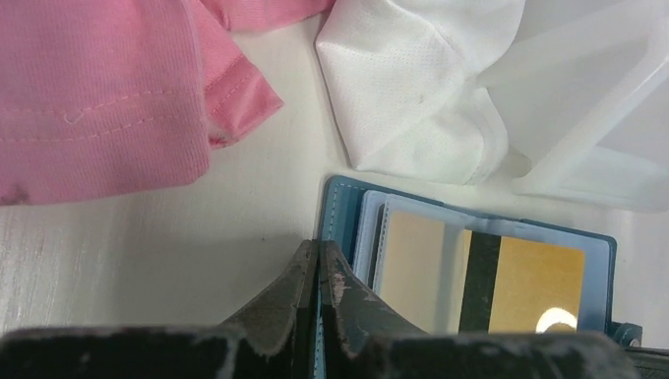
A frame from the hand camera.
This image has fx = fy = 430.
<question>Which is closer to the camera if you compare pixel (71, 100) and pixel (153, 314)?</question>
<answer>Pixel (71, 100).</answer>
<question>Depth estimate for pixel (141, 284), please.</question>
<answer>About 122mm.</answer>
<question>How far into the scene is pixel (112, 103), counting from the camera?</question>
<answer>About 87mm.</answer>
<question>In this picture, how far from the camera is pixel (276, 147)?</question>
<answer>About 146mm.</answer>
<question>Is pixel (284, 170) less than 60mm from the camera? Write 1 for yes and 0 for no.</question>
<answer>0</answer>
<question>Tell me the distance between pixel (141, 284) and pixel (112, 103).</question>
<answer>About 58mm.</answer>
<question>Distance of pixel (43, 232) from the lens?</question>
<answer>About 110mm.</answer>
